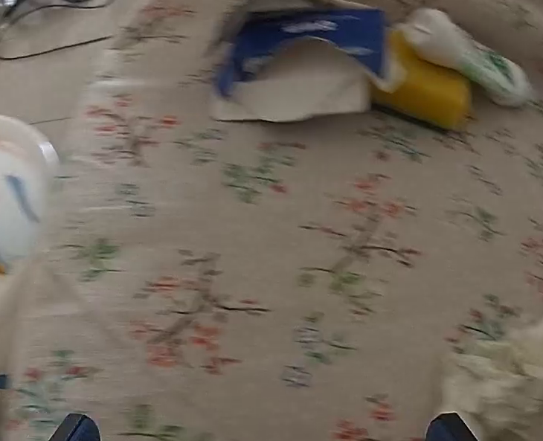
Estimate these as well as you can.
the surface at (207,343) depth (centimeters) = 17.7
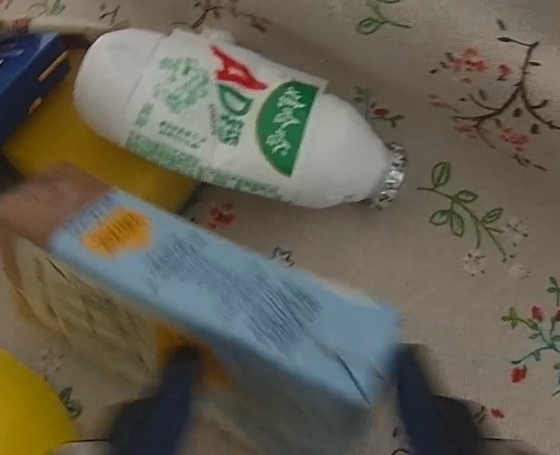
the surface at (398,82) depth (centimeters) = 14.3
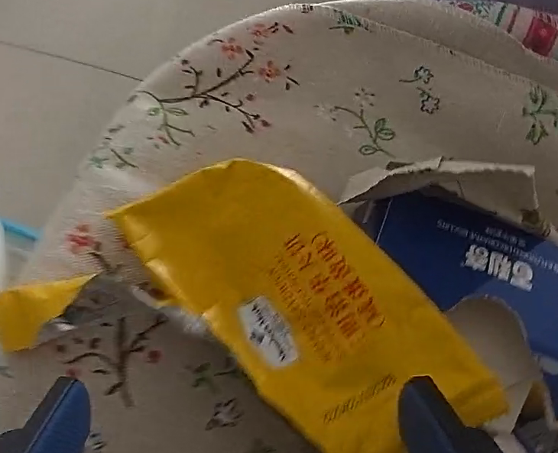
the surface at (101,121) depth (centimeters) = 55.6
